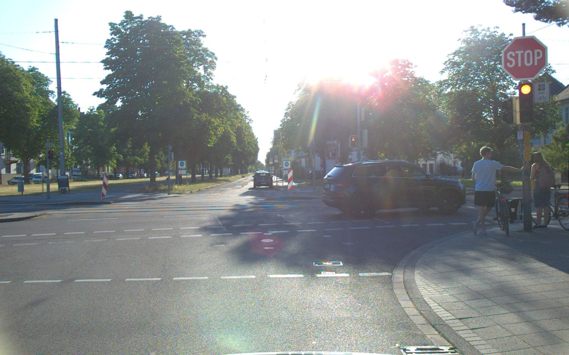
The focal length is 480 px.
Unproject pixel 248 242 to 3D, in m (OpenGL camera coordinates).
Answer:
(-0.87, -1.38, -10.26)

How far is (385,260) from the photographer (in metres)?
8.24

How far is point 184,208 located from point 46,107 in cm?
5980

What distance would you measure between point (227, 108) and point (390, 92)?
21.1m

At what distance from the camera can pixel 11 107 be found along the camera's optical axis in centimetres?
5521

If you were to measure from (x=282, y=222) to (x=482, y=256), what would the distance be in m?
6.75

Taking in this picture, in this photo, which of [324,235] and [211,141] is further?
[211,141]

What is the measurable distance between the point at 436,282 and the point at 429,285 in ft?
0.76

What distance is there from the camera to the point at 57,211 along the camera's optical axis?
59.0 ft

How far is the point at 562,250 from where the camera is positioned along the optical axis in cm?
788

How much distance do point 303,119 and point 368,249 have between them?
1478 inches

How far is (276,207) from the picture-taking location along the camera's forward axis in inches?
717

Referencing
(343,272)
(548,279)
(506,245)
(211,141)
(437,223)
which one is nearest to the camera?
(548,279)

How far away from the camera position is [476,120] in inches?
1328

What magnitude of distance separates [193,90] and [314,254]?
40594mm

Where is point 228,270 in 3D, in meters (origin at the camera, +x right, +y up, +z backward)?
(-0.94, -1.43, -7.45)

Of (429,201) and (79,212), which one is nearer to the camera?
(429,201)

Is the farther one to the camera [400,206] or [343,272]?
[400,206]

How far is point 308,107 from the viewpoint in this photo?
4605cm

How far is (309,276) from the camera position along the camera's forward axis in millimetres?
7080

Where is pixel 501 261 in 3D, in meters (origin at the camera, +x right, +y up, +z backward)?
(3.27, -1.27, -7.37)

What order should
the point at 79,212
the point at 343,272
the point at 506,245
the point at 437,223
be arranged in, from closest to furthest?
the point at 343,272
the point at 506,245
the point at 437,223
the point at 79,212

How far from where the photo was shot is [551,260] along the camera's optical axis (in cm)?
724
